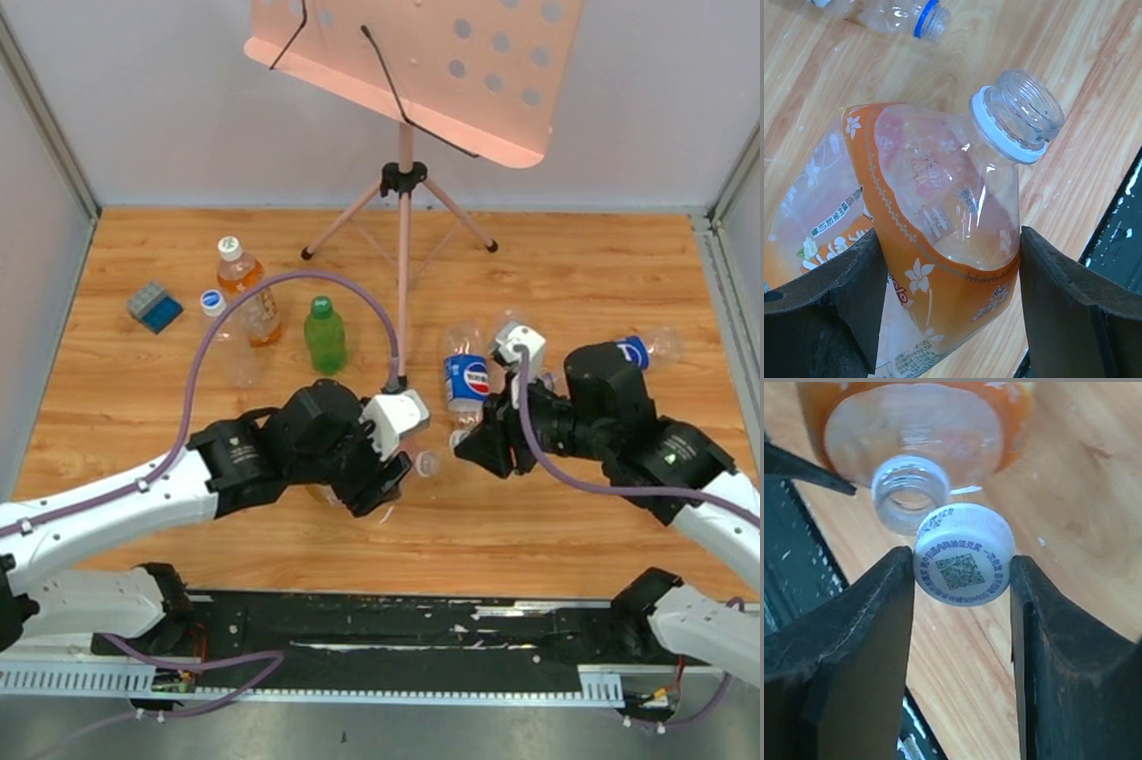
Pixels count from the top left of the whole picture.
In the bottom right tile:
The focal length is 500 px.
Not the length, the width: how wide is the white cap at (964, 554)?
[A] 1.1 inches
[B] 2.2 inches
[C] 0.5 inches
[A] 1.1 inches
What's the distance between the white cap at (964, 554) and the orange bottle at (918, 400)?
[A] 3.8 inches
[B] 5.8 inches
[A] 3.8 inches
